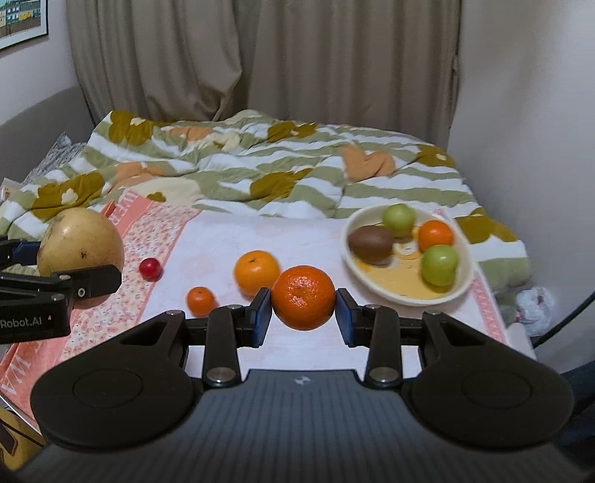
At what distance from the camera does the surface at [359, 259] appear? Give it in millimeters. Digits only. 383
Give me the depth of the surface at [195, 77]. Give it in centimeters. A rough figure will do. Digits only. 120
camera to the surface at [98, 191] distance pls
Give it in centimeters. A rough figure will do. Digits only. 83
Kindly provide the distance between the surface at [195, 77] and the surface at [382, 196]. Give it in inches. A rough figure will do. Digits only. 43
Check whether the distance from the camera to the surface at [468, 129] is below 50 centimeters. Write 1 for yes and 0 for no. 0
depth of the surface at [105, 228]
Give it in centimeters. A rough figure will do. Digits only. 15
